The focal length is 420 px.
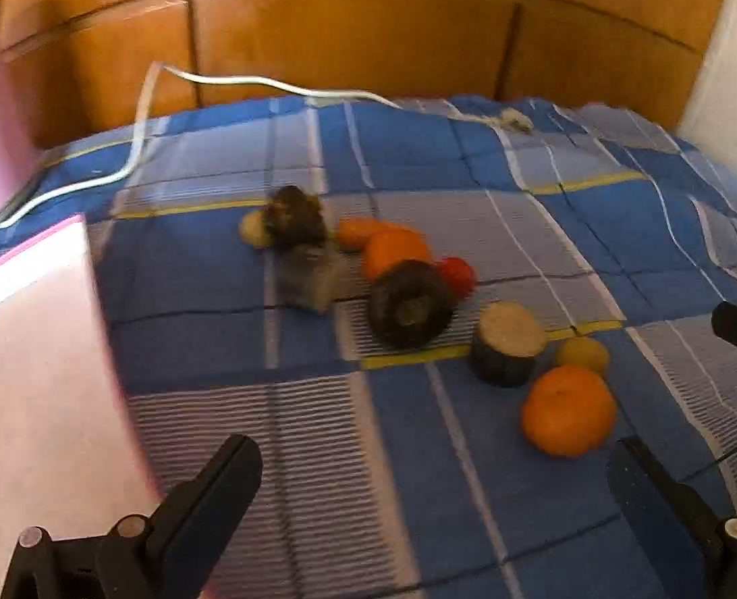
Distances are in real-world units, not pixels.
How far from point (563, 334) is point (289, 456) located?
165mm

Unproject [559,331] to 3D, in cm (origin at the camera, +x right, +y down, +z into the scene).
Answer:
(11.1, 1.9, 22.3)

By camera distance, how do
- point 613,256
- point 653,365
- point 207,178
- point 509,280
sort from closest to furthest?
point 653,365, point 509,280, point 613,256, point 207,178

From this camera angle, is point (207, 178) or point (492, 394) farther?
point (207, 178)

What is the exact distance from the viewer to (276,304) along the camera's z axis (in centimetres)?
23.3

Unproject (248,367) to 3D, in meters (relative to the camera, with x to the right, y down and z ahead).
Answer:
(-0.061, 0.033, 0.201)

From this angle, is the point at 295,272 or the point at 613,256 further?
the point at 613,256

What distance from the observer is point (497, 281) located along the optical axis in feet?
0.82

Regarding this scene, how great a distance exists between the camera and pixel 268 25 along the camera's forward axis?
0.39 m

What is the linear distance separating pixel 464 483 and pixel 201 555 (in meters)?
0.12

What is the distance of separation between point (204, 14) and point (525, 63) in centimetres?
41.6

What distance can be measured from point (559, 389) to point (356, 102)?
1.151 ft

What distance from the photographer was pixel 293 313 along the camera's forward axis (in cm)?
22.8

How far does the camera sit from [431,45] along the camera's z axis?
44.2cm

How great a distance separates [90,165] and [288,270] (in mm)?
315

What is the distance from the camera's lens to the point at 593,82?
1.616 ft

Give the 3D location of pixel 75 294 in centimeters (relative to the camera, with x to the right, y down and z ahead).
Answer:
(-19.4, -0.6, 22.3)

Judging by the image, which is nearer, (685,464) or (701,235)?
(685,464)

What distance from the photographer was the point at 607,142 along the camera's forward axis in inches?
17.27

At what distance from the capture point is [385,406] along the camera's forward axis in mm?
188

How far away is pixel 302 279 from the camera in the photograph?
8.35 inches

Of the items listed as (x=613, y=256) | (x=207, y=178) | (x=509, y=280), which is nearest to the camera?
(x=509, y=280)

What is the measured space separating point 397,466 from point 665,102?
736mm
